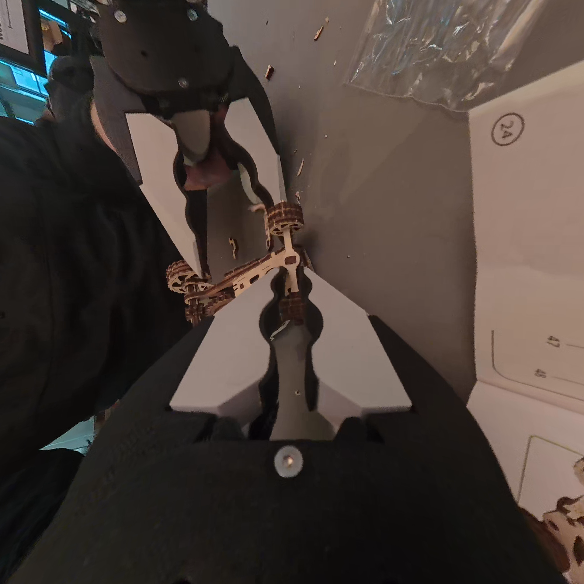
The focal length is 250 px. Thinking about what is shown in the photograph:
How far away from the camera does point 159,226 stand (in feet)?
1.190

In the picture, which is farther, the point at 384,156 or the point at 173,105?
the point at 173,105

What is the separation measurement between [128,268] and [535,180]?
37.8cm

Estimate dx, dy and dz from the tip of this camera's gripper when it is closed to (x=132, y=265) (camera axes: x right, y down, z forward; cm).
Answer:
(-21.0, -2.0, 17.0)

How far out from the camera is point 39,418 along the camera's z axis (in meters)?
0.266

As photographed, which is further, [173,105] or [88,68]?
[88,68]

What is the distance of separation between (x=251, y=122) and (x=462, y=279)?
0.160 m

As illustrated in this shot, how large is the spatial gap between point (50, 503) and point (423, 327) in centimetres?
38.2

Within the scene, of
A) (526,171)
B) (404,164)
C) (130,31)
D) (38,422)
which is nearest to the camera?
(526,171)

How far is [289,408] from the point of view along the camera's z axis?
18.6cm

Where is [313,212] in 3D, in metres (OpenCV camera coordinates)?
(0.015, -0.055, 0.170)

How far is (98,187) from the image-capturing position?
1.111 ft

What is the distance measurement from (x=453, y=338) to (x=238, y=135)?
171 millimetres

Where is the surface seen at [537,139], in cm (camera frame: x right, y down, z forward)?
(5.2, -3.3, 5.2)

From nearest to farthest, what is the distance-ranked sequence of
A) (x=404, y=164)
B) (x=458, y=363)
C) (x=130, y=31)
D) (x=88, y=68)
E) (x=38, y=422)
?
(x=458, y=363) < (x=404, y=164) < (x=130, y=31) < (x=38, y=422) < (x=88, y=68)

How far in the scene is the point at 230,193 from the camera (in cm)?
28.8

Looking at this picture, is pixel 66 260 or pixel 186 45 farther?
pixel 66 260

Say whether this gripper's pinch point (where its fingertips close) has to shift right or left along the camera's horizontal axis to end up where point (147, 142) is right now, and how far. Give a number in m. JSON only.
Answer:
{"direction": "left", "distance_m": 0.087}

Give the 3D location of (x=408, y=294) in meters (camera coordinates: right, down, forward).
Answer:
(0.055, 0.001, 0.115)

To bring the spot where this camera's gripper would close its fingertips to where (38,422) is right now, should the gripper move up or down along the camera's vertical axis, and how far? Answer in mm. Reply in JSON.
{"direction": "down", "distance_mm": 156}

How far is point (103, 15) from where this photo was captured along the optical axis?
0.136m

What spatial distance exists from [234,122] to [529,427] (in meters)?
0.208

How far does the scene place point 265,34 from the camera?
0.753ft

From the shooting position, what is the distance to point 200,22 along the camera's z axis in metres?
0.151

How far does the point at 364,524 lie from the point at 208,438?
0.037 metres

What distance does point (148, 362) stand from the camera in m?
0.349

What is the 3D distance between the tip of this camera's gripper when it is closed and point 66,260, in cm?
29.6
